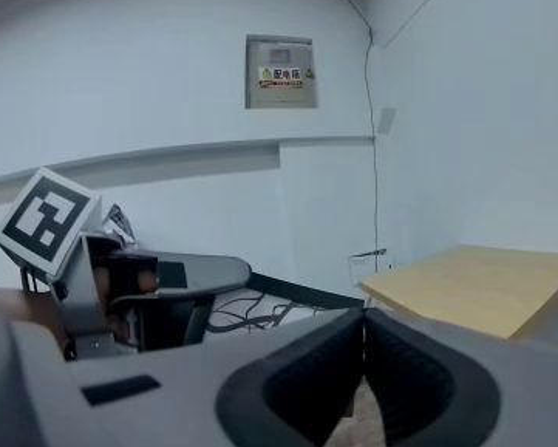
> Camera distance of point (231, 209)? Use m. A rough figure will do.
1.50 metres.
> nearer the camera? point (413, 285) or point (445, 93)
Point (413, 285).
> What's the as-the-crow-flies distance from point (398, 274) to point (455, 180)? Use m. A rough figure will do.
0.59 metres.
> Estimate the distance from the camera to point (246, 56). Use m. A rough figure will do.
1.38 metres.
> Please report the distance between the lens and point (455, 180). Use m. A rough figure will do.
0.90 metres.
> Q: distance between point (413, 285) and point (343, 170)? Use m. A rough figure will do.
0.97 metres.
> the depth at point (343, 170)? Use m. A rough figure will do.
1.44 metres.
